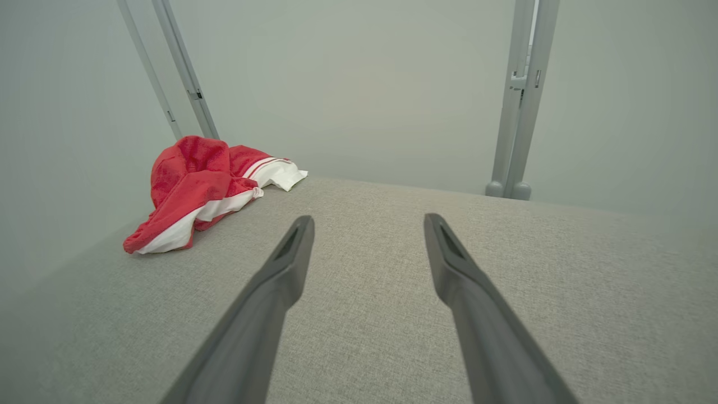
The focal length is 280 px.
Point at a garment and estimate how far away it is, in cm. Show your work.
Position in the image: (210, 175)
Opposite edges: (176, 142), (220, 219)
Size in the image = sqrt((220 - 176)^2 + (219 - 142)^2) = 89 px
True size ≈ 13.4 cm
Depth = focal length * true size / size in the image = 280 * 13.4 / 89 = 42.2 cm
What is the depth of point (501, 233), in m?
0.32
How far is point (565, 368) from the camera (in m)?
0.19
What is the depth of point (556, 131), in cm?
56.3
